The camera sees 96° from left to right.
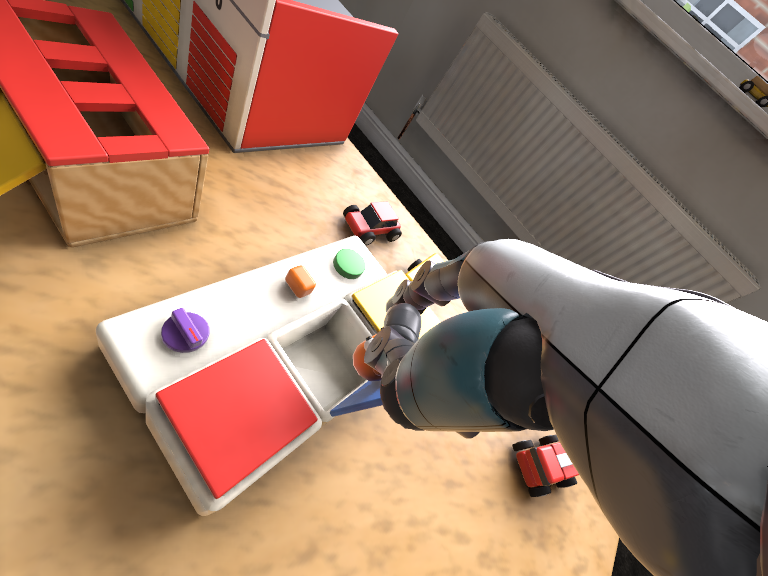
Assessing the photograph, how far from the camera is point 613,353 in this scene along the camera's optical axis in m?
0.071

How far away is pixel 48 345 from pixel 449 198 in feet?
4.883

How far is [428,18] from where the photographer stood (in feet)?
4.491

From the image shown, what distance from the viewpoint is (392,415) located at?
13.7cm

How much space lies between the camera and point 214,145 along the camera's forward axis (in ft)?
1.594

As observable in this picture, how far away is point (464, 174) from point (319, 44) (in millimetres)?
1044

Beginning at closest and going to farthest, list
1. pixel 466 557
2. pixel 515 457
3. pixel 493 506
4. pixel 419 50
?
1. pixel 466 557
2. pixel 493 506
3. pixel 515 457
4. pixel 419 50

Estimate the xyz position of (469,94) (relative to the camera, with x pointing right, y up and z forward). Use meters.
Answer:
(0.312, 0.706, 1.272)

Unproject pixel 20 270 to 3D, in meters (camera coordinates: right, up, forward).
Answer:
(-0.311, 0.015, 0.299)

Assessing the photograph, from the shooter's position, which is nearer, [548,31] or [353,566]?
[353,566]

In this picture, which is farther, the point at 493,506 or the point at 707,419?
the point at 493,506

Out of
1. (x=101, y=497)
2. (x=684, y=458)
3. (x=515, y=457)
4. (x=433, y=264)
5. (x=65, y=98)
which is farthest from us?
(x=515, y=457)

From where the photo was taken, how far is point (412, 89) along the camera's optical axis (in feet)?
4.966

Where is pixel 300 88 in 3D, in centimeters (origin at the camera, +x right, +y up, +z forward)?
(-11.4, 27.1, 47.4)

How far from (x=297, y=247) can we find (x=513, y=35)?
1.205m

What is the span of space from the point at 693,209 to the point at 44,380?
1.480 metres

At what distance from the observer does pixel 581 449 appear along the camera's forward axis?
73mm

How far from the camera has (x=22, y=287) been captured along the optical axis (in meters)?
0.293

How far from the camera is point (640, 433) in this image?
6.0cm

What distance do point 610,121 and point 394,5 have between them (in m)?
0.983

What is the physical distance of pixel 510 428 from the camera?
0.099m

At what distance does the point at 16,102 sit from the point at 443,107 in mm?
1330

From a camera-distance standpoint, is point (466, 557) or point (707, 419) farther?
point (466, 557)
